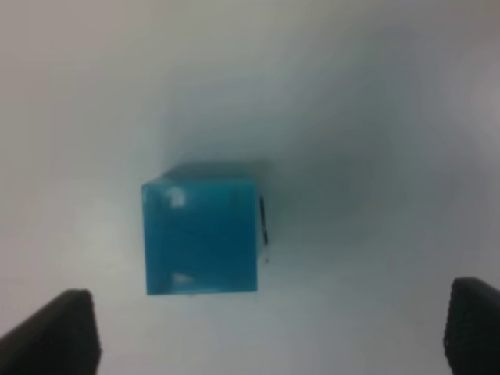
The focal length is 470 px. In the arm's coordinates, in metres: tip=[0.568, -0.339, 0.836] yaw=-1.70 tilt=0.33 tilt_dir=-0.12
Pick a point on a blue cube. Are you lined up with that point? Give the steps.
Blue cube: at (201, 238)
Going straight down, the gripper lands at: (261, 271)
Offset right in the image ~ -0.021 m
Offset up in the image ~ 0.012 m
Image right, in the arm's axes = (cos(yaw), sin(yaw)) = (cos(-1.70), sin(-1.70)) = (-0.129, -0.992)
Image up, in the arm's axes = (-sin(yaw), cos(yaw)) = (0.992, -0.129)
Move = offset right * image right + offset up * image up = -0.021 * (-0.129, -0.992) + 0.012 * (0.992, -0.129) = (0.015, 0.019) m
New position = tip + move = (0.568, -0.339) + (0.015, 0.019) = (0.583, -0.320) m
Distance to move = sqrt(0.015**2 + 0.019**2) = 0.024 m
Lined up (within 0.02 m)? 0.024 >= 0.02, so no
